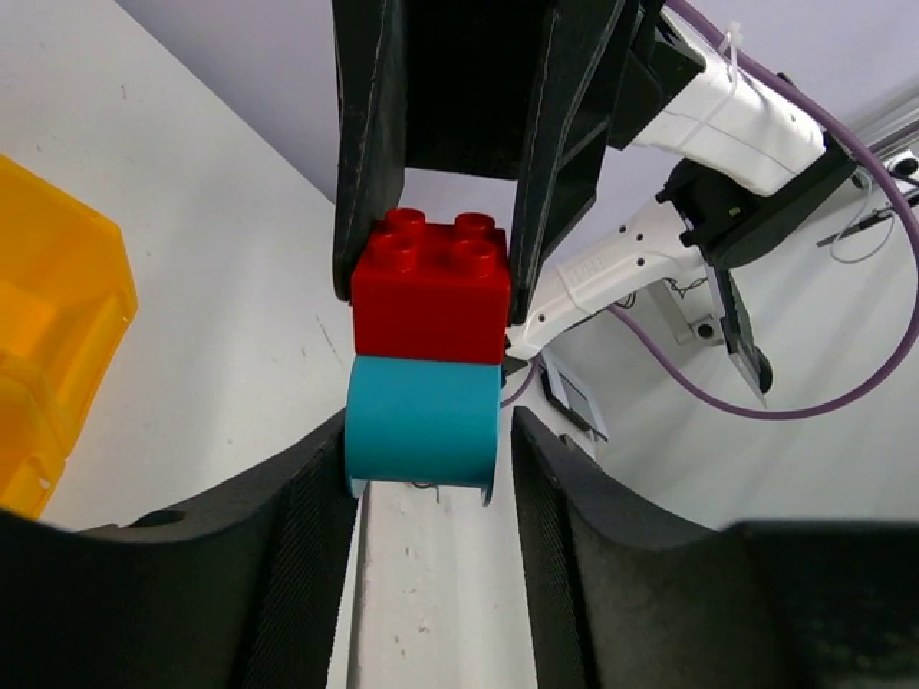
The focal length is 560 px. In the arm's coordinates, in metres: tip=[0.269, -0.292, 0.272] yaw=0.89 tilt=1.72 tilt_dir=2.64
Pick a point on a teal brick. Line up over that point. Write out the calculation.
Teal brick: at (422, 424)
Going straight down, the gripper lands at: (3, 681)
Error right in the picture ~ -0.017 m (as if seen from straight overhead; perspective puts the point's pixel right of the landing spot)
Error up in the picture ~ -0.025 m (as if seen from straight overhead; perspective puts the point's pixel above the landing spot)
Picture right, in the arm's axes = (cos(yaw), sin(yaw)) = (cos(0.89), sin(0.89)) = (0.629, 0.777)
Picture up, in the arm's axes = (-sin(yaw), cos(yaw)) = (-0.777, 0.629)
Move = error right * picture right + error up * picture up = -0.017 * (0.629, 0.777) + (-0.025) * (-0.777, 0.629) = (0.009, -0.029) m
New position = tip + move = (0.269, -0.292) + (0.009, -0.029) = (0.278, -0.321) m
Length of the move = sqrt(0.009**2 + (-0.029)**2) = 0.030 m
Lined up already (within 0.02 m)? 0.030 >= 0.02, so no
